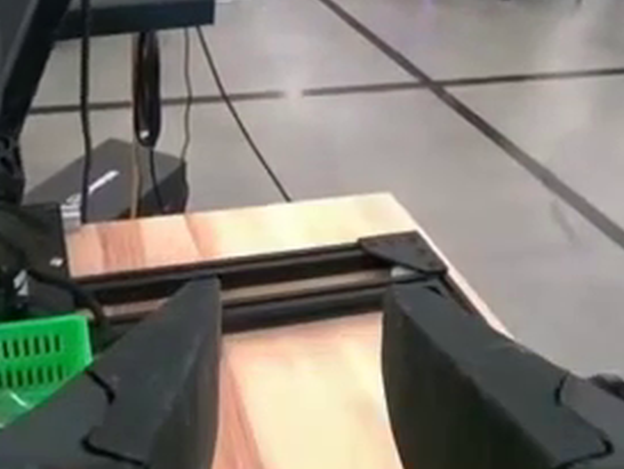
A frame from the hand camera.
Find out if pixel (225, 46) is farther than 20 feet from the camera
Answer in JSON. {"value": false}
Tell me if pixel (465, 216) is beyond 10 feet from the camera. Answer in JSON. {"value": false}
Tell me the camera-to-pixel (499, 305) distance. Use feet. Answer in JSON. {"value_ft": 6.9}
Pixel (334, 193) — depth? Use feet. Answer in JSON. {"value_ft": 8.2}
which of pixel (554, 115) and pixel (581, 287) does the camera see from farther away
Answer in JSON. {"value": "pixel (554, 115)"}
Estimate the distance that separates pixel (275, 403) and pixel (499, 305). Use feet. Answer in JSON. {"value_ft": 5.3}
